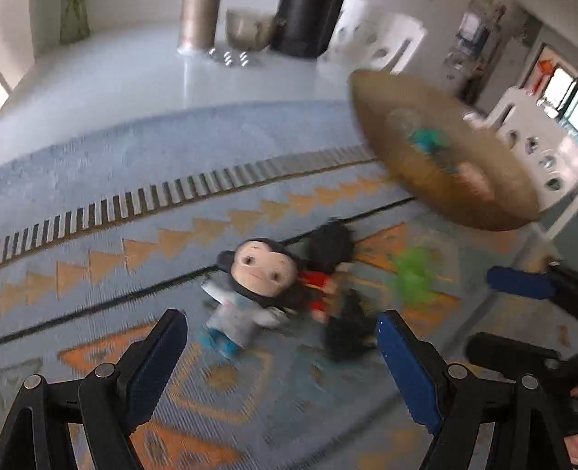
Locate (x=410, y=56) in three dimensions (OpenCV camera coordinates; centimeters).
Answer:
(32.0, -46.4, 57.4)

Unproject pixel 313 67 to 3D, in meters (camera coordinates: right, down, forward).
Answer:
(0.049, -0.317, 0.464)

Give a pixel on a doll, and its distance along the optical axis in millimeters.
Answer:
(254, 289), 137 millimeters

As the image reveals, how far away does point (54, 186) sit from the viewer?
6.85 inches

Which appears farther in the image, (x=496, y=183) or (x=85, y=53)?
(x=85, y=53)

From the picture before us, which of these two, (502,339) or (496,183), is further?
(496,183)

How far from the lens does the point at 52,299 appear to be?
0.13m

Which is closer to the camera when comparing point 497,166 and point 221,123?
point 221,123

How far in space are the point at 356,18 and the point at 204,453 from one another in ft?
3.26

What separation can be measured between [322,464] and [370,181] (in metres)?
0.24

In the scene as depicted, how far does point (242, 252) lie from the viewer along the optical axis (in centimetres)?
14.7

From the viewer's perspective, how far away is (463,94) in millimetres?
3601

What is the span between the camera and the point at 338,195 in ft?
0.79

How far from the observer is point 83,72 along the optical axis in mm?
311

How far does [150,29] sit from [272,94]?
0.48 metres

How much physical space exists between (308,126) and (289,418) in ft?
0.93

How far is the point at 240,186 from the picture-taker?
0.22 m

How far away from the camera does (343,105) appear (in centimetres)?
36.7
